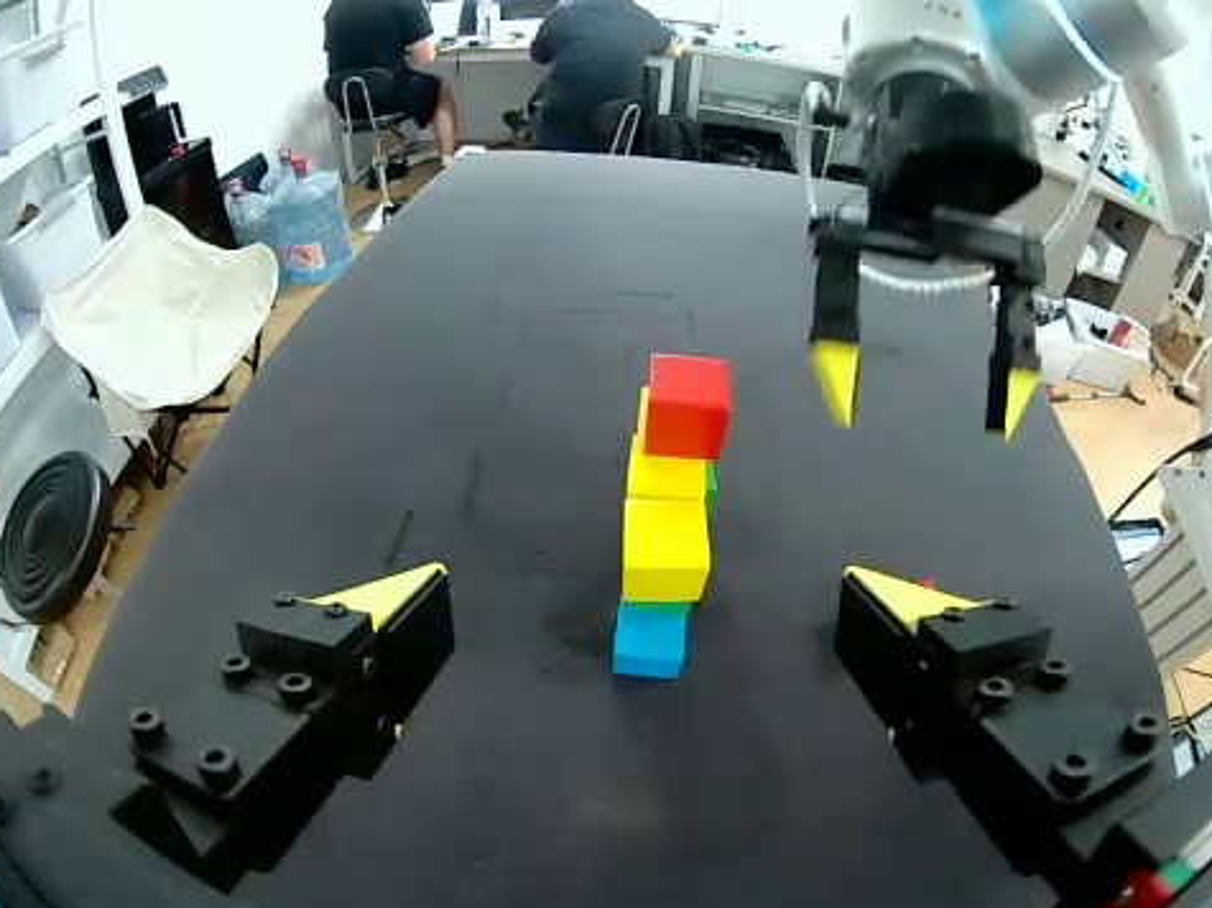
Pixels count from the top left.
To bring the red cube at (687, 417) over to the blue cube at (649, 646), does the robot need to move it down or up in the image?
down
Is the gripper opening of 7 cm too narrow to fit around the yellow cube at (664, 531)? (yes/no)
no
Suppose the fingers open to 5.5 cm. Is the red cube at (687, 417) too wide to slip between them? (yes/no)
no
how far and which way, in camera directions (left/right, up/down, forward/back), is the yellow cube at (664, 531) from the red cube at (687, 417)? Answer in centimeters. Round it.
1 cm to the left / 4 cm down / 1 cm back
